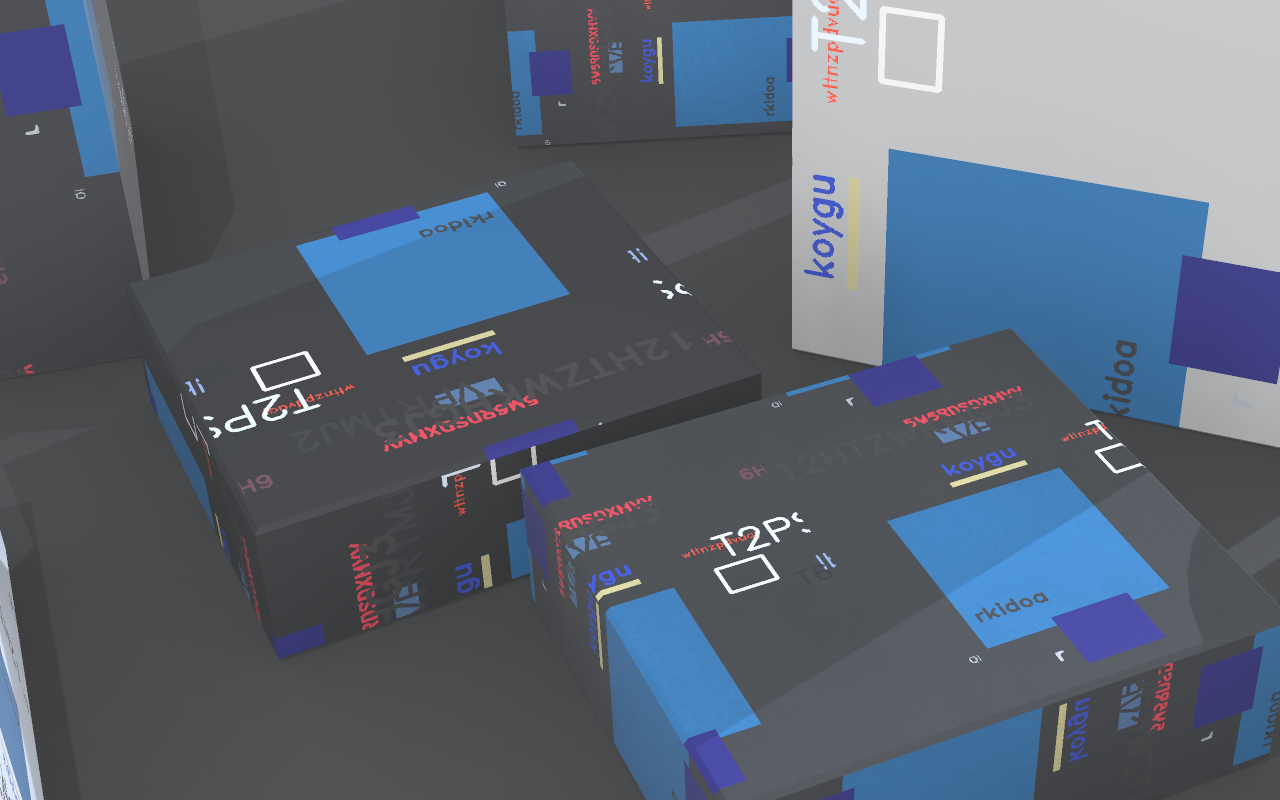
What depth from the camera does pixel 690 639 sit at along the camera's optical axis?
0.30 meters

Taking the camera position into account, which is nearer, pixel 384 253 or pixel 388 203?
pixel 384 253

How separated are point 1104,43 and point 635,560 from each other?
0.11 m

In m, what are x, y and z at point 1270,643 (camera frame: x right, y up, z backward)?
(0.085, -0.033, -0.297)

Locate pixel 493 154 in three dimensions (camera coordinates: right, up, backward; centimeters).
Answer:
(-3.0, 5.1, -45.4)

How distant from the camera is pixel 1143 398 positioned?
37.1 cm

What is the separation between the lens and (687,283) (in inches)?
16.29

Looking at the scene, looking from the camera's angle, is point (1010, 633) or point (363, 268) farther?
point (363, 268)

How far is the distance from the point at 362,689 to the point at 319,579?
1.8 cm

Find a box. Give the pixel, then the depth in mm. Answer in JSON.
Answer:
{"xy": [416, 390], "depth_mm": 346}

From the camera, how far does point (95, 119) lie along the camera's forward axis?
37.2cm

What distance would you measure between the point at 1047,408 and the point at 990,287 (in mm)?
42

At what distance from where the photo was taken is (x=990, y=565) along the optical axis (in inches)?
12.05

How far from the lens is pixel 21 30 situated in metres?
0.36

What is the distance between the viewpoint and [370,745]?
0.32 m

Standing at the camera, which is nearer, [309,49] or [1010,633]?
[1010,633]

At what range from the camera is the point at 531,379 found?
347mm

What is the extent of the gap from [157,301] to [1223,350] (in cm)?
17.7
